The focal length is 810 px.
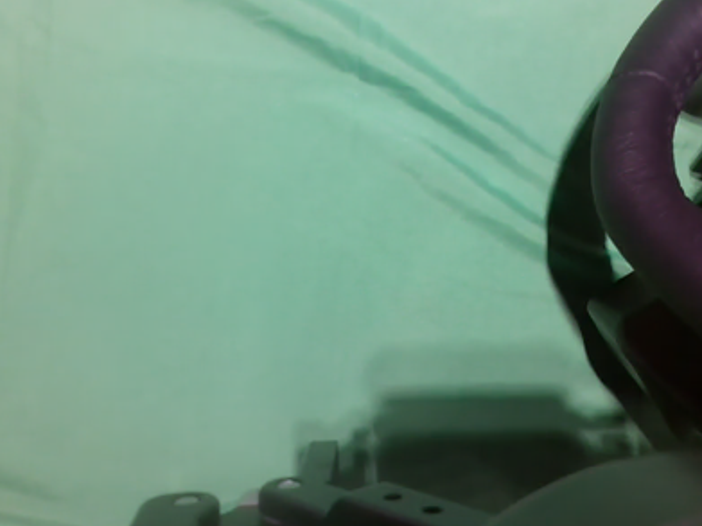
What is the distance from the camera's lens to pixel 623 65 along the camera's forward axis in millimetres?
321

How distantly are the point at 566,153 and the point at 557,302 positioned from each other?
0.255 ft

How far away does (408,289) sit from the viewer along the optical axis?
42.3 cm

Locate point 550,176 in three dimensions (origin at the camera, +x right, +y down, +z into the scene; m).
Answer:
(0.104, -0.045, 0.419)

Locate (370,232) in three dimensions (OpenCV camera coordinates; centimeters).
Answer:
(1.0, -1.6, 42.3)

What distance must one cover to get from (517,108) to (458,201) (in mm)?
57

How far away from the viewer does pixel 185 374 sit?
0.43m

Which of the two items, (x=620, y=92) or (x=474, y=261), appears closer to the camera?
(x=620, y=92)

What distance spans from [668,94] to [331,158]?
0.17 metres

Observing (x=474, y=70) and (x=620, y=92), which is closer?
(x=620, y=92)

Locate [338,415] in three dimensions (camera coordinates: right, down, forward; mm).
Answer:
(-7, 80, 427)

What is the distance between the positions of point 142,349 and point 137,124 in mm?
117

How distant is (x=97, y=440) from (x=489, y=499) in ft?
0.68

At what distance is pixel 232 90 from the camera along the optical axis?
42.2cm

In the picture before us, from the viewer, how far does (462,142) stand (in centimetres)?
42.0

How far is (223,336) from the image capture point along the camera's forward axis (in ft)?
1.40

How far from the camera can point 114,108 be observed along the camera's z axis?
0.42 meters

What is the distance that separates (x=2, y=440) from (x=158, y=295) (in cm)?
11.1

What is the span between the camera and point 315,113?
1.384 ft

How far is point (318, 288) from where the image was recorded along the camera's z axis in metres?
0.42
